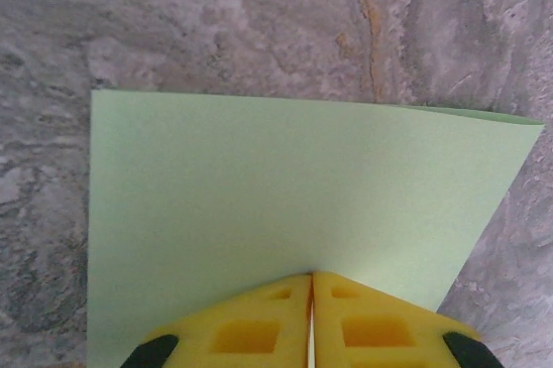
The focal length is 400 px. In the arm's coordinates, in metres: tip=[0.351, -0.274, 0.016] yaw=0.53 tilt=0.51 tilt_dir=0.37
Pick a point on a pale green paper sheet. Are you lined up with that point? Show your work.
Pale green paper sheet: pixel (224, 195)
Going straight down, the gripper lands at: (307, 293)
Gap right in the picture ≈ -0.016 m
Gap up in the picture ≈ 0.035 m
Picture right, in the arm's axes = (cos(yaw), sin(yaw)) = (cos(0.53), sin(0.53)) = (0.863, 0.506)
Picture up, in the arm's axes = (-sin(yaw), cos(yaw)) = (-0.506, 0.863)
Move = gap right · picture right + gap up · picture up = -0.016 · (0.863, 0.506) + 0.035 · (-0.506, 0.863) = (-0.032, 0.022) m
Goal = tip + move = (0.351, -0.274) + (-0.032, 0.022) = (0.319, -0.252) m
Distance to move = √((-0.032)² + 0.022²) = 0.039 m
Lined up (within 0.02 m)? 0.039 ≥ 0.02, so no
